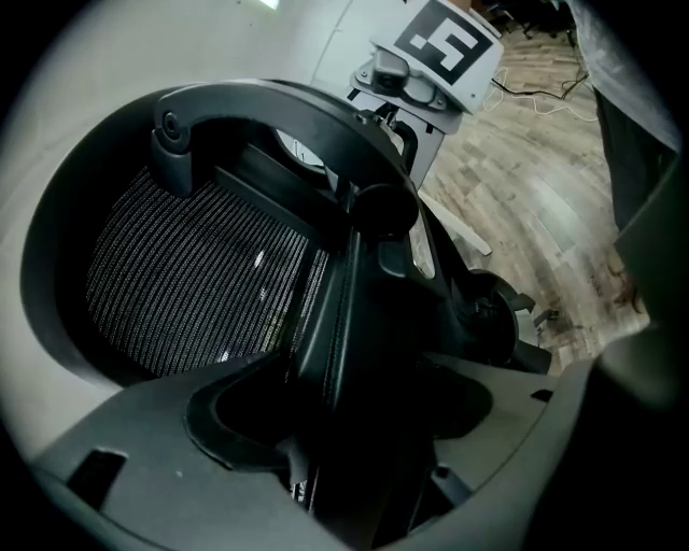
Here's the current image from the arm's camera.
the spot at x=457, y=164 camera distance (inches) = 66.7
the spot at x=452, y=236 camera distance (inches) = 61.7
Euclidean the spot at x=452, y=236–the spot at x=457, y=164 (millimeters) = 1134
